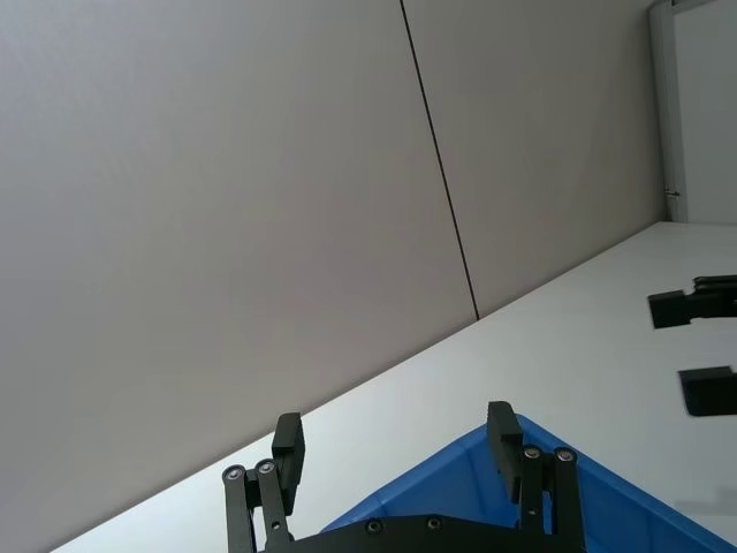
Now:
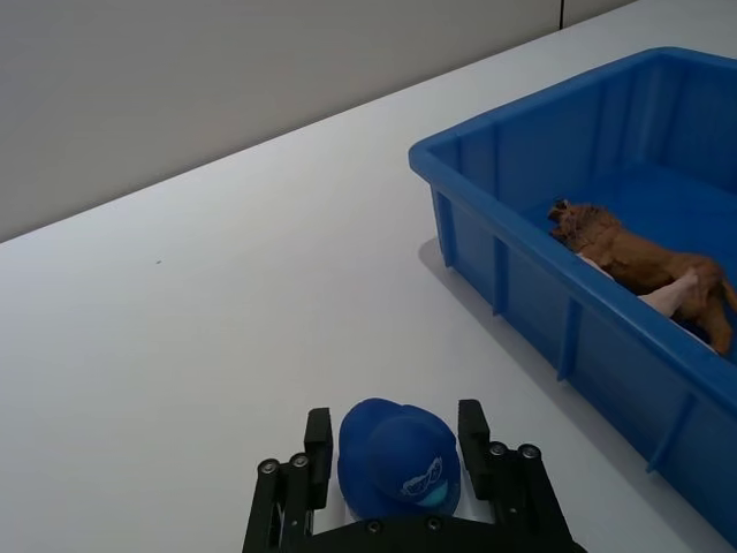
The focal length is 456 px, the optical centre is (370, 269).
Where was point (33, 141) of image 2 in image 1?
[27, 497]
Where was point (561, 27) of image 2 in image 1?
[477, 317]
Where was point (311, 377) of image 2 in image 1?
out of view
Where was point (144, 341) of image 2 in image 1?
out of view
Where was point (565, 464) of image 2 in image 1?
out of view
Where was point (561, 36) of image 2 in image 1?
[478, 327]
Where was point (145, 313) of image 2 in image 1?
out of view
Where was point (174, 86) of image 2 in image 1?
[153, 429]
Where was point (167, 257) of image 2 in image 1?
out of view
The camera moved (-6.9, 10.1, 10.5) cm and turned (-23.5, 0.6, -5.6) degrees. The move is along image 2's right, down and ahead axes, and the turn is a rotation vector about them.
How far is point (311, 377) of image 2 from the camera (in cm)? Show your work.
In image 1: out of view, so can't triangulate
Estimated depth: about 21.8 cm
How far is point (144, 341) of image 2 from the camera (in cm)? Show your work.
In image 1: out of view, so can't triangulate
Estimated depth: about 25.3 cm
